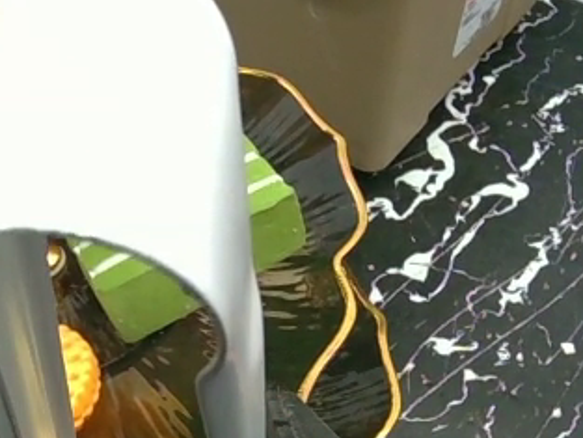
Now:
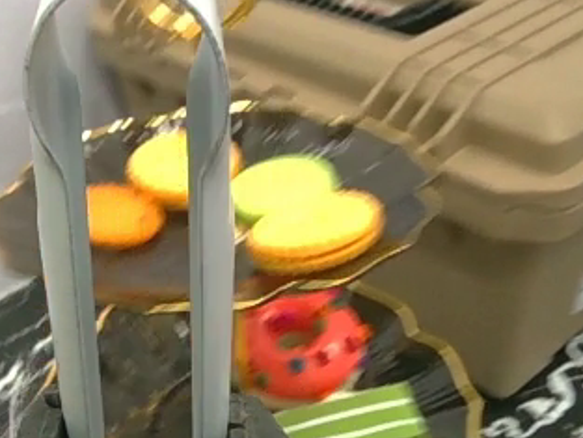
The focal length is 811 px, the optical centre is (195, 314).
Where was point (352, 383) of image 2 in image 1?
hidden
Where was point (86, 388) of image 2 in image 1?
moved
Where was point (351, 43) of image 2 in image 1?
out of view
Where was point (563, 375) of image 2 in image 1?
[442, 137]
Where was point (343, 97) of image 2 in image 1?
out of view
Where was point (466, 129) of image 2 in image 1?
out of view
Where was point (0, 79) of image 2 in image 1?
out of view
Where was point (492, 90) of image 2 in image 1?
out of view
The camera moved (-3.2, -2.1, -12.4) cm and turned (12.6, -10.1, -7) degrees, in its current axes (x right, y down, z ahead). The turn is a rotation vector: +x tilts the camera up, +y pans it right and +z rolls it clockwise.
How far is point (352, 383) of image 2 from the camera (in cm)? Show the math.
Match in image 1: hidden, so can't triangulate
Estimated depth ≈ 38.9 cm
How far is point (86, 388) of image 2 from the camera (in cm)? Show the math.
Match in image 1: it moved, so can't triangulate
Estimated depth ≈ 11.4 cm
